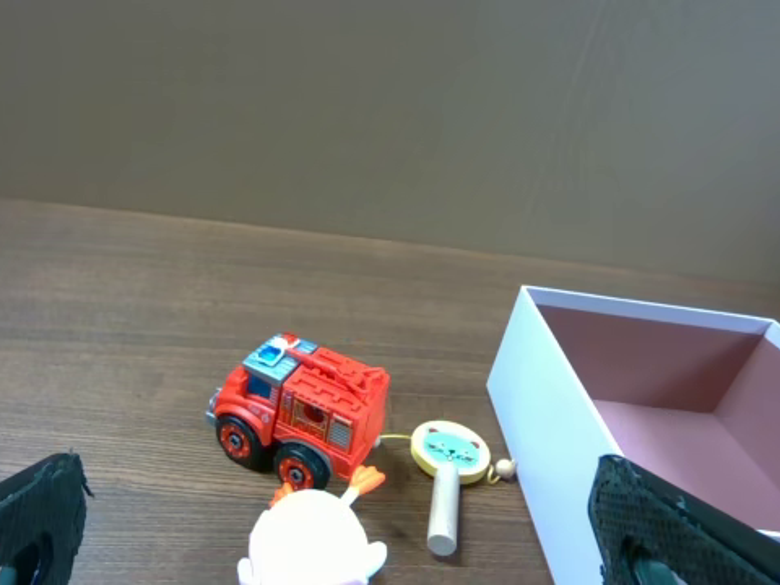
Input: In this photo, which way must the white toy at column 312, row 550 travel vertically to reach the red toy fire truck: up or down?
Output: up
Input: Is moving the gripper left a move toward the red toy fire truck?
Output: yes
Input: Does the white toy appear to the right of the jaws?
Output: no
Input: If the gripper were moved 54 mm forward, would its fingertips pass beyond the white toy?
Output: no
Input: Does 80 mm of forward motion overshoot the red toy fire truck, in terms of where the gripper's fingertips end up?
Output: no
